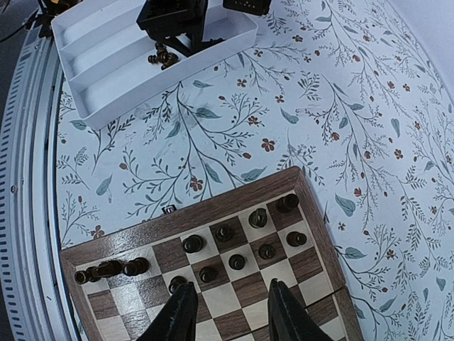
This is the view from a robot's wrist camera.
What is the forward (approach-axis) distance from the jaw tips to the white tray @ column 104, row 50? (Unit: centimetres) 30.4 cm
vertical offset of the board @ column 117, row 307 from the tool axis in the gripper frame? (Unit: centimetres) down by 12.8 cm
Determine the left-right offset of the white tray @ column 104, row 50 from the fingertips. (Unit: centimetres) left by 19.5 cm
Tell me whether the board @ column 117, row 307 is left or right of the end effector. left
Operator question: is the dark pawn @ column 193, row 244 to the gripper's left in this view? yes
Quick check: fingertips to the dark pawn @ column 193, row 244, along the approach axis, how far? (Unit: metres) 0.104 m
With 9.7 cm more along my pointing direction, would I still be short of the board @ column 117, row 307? no
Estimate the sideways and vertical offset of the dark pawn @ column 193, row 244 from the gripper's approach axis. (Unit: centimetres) left by 3.3 cm, down by 6.9 cm
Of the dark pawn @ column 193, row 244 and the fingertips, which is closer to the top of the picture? the dark pawn @ column 193, row 244
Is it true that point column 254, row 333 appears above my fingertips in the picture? no
